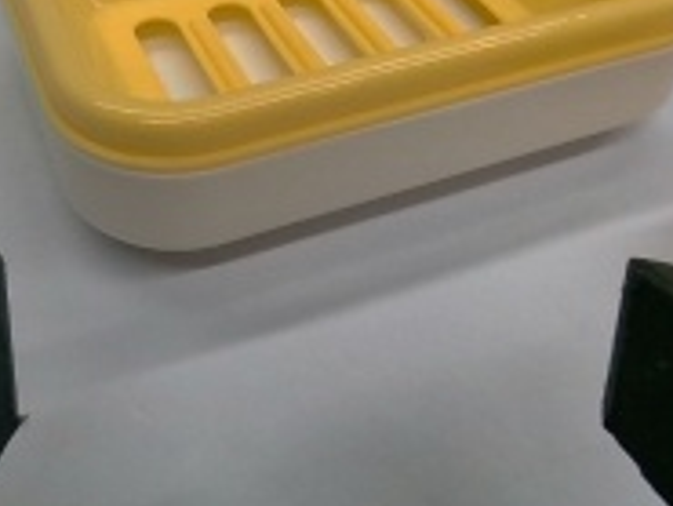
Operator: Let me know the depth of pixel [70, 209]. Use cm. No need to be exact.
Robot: It's roughly 15 centimetres from the lens.
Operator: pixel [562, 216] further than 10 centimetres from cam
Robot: yes
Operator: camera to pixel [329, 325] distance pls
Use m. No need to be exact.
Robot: I'd estimate 0.14 metres.
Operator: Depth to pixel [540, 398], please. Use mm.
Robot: 134 millimetres from the camera.
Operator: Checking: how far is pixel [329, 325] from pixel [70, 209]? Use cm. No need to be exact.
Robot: Somewhere around 6 centimetres.
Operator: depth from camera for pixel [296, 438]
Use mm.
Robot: Around 124 millimetres.
